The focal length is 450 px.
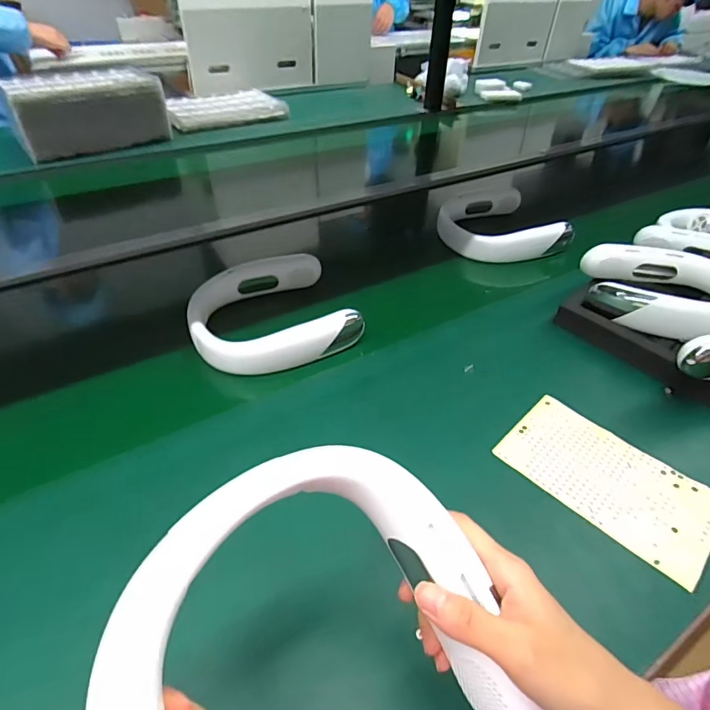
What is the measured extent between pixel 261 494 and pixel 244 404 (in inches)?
12.78

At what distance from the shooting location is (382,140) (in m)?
2.238

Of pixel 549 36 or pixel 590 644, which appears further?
pixel 549 36

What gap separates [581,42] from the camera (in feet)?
6.633

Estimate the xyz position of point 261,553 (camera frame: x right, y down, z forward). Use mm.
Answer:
(-74, 156, 356)

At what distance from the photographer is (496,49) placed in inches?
73.52

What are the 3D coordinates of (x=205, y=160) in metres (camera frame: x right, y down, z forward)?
(-0.502, -0.653, 1.519)

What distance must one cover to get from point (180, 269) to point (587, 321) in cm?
185.6

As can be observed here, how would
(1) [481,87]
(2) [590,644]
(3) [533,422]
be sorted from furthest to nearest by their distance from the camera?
(1) [481,87], (3) [533,422], (2) [590,644]

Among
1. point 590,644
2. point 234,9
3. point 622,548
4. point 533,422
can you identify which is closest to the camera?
point 590,644

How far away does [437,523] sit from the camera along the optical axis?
0.242 meters

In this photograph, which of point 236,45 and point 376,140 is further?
point 376,140

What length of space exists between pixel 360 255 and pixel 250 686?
1873 mm

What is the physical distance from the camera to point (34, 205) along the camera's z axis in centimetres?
135.0

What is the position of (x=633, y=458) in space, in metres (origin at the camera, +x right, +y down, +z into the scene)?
(0.285, 0.106, 0.462)

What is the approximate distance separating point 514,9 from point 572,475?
2029 mm

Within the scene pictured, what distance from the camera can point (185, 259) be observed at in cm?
205.0

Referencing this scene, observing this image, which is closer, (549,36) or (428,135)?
(428,135)

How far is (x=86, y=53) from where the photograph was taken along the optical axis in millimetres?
1365

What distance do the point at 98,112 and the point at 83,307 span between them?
1.031 m

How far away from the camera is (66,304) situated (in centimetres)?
179.9

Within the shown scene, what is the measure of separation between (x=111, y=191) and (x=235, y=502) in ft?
3.974

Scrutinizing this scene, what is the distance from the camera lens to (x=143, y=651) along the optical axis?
0.546 feet
